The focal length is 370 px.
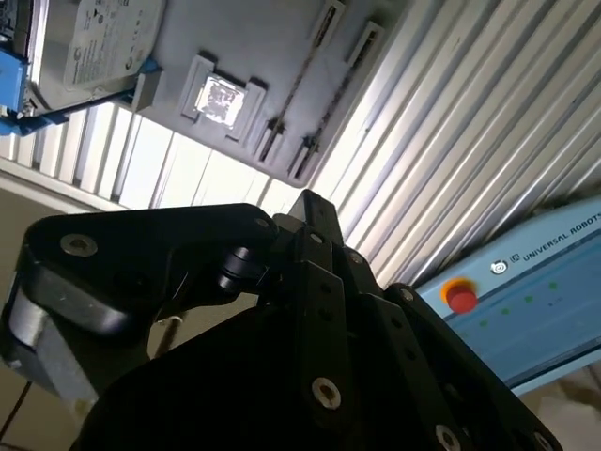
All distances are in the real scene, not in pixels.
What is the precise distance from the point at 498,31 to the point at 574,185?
178mm

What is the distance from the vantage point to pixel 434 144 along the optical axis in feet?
1.162

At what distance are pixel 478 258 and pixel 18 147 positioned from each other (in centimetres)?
47.3

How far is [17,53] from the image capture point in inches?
6.99

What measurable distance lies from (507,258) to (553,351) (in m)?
0.163

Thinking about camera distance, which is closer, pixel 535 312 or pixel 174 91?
pixel 174 91

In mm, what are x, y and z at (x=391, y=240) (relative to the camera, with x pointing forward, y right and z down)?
(406, 100, 17)

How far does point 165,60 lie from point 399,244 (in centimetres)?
29.3

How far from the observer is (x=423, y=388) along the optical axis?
0.071 metres

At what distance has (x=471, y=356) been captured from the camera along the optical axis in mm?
96

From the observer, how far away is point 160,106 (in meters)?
0.332

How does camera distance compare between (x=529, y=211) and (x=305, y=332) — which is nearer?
(x=305, y=332)

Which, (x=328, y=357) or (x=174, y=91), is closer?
(x=328, y=357)

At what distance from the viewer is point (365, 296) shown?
10.0 cm

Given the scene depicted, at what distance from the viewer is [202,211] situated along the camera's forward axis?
102 millimetres

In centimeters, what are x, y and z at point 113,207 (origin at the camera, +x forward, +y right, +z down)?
(39.0, -19.7, -1.9)

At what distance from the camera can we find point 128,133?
0.352 m
